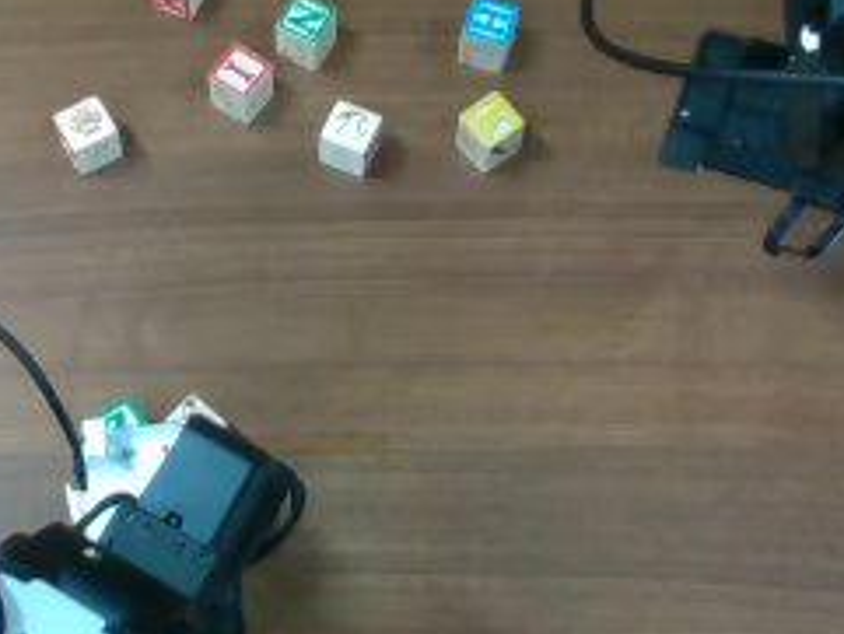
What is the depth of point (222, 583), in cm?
81.0
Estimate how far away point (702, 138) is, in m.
0.819
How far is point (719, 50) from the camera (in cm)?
80.6
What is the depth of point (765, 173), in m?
0.792
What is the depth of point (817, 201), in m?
0.796
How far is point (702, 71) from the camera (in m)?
0.809
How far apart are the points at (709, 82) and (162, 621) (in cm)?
41.5
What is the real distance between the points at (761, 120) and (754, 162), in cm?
2.0
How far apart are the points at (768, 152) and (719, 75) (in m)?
0.052
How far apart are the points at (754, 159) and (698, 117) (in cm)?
4.0
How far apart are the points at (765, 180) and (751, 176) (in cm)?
0.7
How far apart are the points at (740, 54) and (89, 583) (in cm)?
42.5
